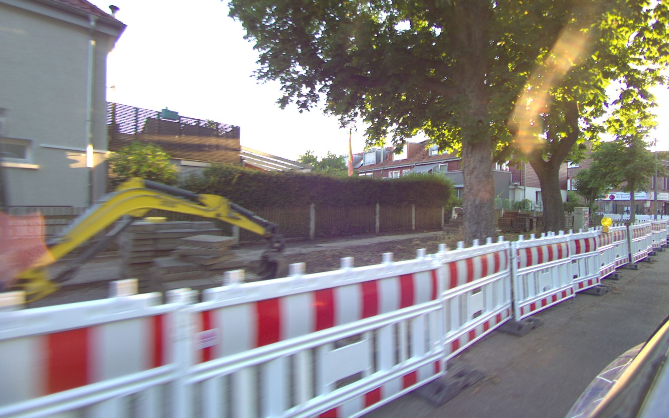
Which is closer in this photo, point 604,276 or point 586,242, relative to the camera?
point 586,242

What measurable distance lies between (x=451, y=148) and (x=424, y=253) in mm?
8281

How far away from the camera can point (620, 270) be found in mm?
8028

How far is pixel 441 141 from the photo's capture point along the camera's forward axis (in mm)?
14286

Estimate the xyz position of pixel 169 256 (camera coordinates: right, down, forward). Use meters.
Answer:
(-1.95, 0.61, 4.22)

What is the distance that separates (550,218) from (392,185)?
18.9ft

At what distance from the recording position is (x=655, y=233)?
1222 cm

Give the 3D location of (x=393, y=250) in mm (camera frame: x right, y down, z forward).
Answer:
(1520, 1066, 8329)

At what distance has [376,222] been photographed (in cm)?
1347

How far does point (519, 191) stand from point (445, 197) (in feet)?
51.1

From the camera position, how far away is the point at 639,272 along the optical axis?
8.24 m

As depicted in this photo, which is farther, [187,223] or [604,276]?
[604,276]

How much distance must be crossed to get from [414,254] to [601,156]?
21.7 metres

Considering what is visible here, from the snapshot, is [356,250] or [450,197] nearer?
[356,250]

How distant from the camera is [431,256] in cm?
773

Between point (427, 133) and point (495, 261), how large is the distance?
1125 centimetres

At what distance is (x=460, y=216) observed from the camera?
417 inches

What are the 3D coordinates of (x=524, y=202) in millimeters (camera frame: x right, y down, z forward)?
(13333, -186, 23761)

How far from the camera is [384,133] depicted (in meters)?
16.0

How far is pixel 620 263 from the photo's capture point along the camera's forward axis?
28.1 feet

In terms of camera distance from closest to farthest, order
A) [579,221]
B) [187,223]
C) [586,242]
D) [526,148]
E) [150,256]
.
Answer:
[150,256], [187,223], [586,242], [526,148], [579,221]

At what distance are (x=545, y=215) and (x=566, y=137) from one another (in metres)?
2.76

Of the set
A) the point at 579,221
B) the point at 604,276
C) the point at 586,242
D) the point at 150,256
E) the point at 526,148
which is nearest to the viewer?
the point at 150,256
